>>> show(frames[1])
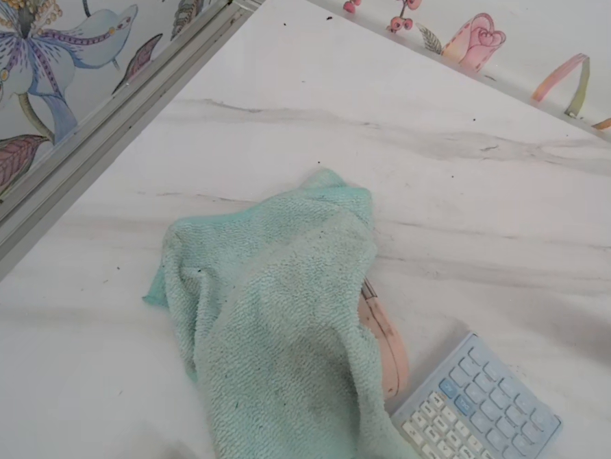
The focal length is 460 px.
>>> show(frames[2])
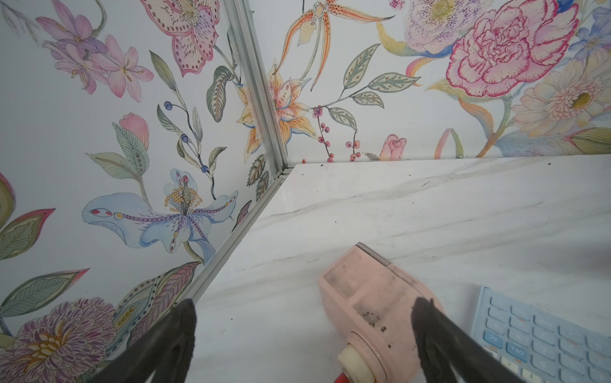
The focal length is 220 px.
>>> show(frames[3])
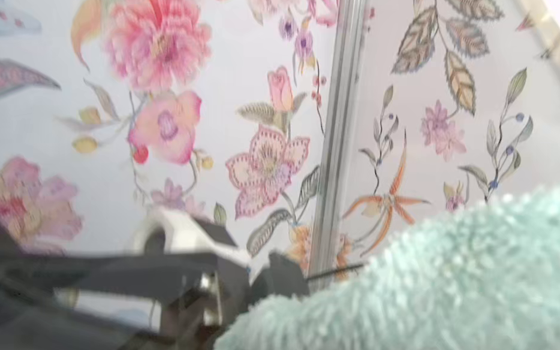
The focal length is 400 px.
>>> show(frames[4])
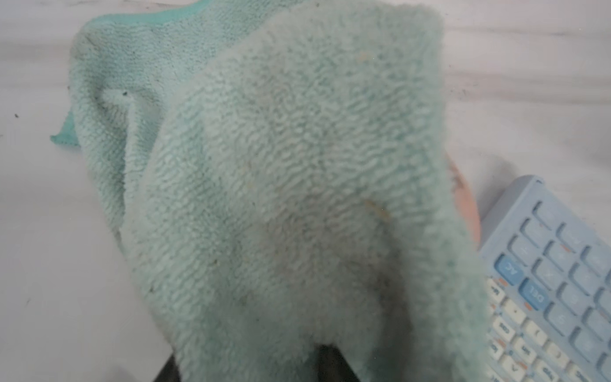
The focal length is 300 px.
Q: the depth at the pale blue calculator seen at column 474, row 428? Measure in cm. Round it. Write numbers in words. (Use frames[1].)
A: twenty-seven centimetres
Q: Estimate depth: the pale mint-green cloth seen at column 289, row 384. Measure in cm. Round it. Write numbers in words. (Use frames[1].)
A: twenty-four centimetres
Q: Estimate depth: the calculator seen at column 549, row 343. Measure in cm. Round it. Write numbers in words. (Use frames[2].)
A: sixteen centimetres
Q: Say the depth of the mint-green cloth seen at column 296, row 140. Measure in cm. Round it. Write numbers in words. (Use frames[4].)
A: seven centimetres
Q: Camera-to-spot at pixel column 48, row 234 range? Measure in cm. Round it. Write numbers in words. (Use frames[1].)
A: thirty-two centimetres
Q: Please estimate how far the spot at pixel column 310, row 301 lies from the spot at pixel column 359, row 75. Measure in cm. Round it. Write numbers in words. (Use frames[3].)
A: seventy-two centimetres
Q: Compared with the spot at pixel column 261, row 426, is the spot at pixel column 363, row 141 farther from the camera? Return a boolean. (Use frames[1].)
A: true
